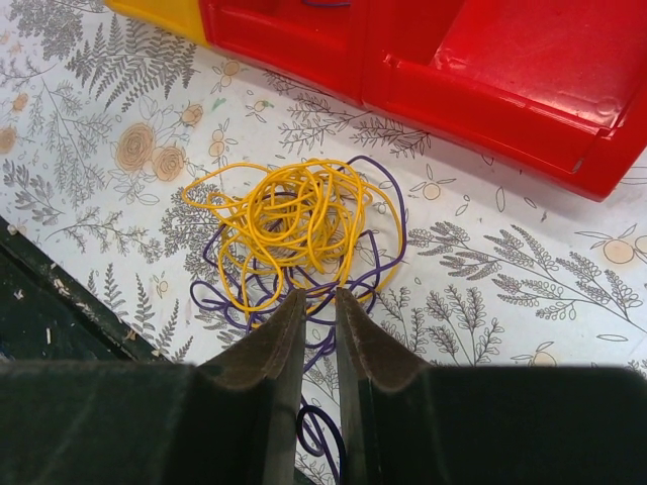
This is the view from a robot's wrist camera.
For the fingers to line up with the yellow bin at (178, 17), the hand should shift 94 millimeters left.
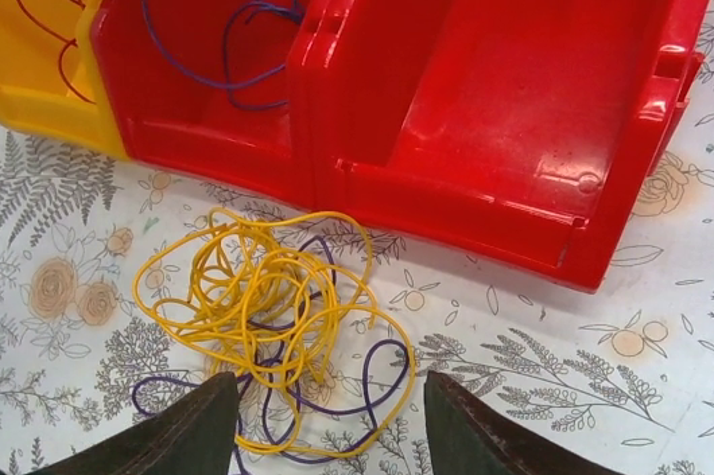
For the fingers to line up with the yellow bin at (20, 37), the hand should shift 188 millimeters left.
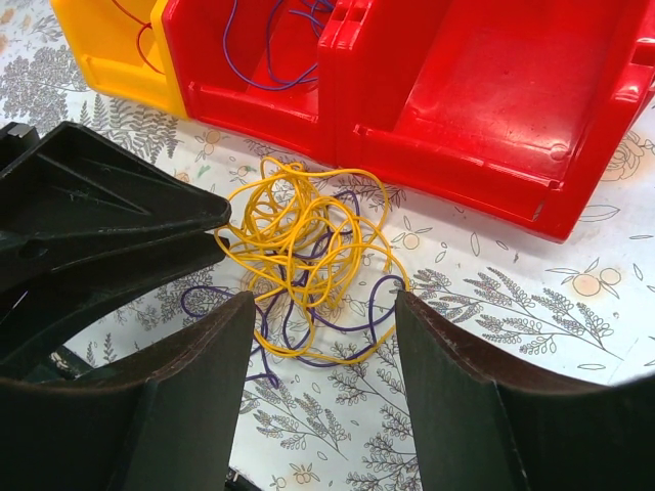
For the fingers to line up with the yellow bin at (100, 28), the hand should shift 173 millimeters left.
